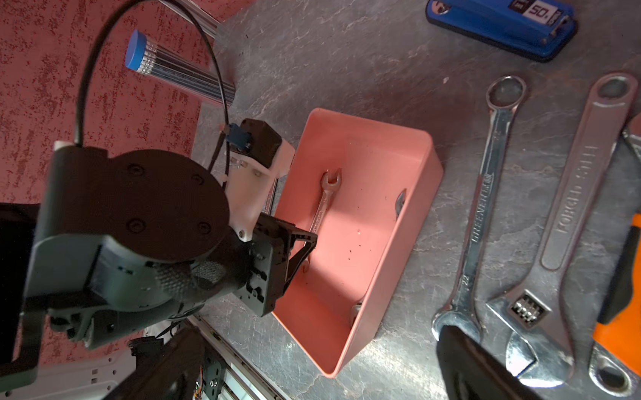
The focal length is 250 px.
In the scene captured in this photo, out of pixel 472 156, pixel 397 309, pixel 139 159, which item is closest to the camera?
pixel 139 159

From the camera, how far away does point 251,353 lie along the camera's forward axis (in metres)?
0.439

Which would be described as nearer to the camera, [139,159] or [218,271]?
[139,159]

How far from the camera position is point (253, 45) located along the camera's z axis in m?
0.586

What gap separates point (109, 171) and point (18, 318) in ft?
0.282

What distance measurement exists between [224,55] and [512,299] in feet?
2.491

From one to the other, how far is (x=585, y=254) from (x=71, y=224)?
1.086 feet

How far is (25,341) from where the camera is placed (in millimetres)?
116

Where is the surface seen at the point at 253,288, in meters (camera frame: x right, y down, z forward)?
(-0.058, 0.071, 0.218)

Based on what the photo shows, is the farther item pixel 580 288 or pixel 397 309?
pixel 397 309

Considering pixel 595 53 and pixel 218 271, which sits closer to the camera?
pixel 218 271

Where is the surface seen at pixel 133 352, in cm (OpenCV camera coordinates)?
(-31.5, 24.0, 42.5)

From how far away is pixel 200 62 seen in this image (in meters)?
0.759

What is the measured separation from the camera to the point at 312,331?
29.1 cm

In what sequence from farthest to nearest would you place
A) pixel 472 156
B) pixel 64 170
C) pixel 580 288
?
pixel 472 156, pixel 580 288, pixel 64 170

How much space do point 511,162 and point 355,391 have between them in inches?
11.66

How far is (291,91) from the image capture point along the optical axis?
0.477m

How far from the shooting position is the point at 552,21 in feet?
0.714

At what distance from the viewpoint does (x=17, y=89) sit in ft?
1.637

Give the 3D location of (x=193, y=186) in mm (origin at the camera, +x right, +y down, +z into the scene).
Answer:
(-65, -7, 129)

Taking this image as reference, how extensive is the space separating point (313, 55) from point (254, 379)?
0.536 m

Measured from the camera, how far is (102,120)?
1.983 feet

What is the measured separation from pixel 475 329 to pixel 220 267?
23.6cm
